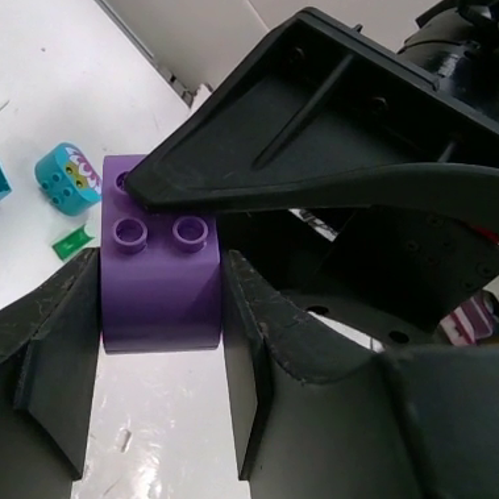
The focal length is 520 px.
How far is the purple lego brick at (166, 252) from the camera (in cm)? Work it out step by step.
Actual size ≈ 3.1 cm
Edges: (100, 254), (218, 251)
Apparent size = √((218 - 100)² + (254 - 251)²) = 118 px
Distance from the camera = focal length × actual size / apparent size = 520 × 3.1 / 118 = 13.7 cm
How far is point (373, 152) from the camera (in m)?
0.151
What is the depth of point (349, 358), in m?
0.071
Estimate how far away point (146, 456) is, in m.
0.424
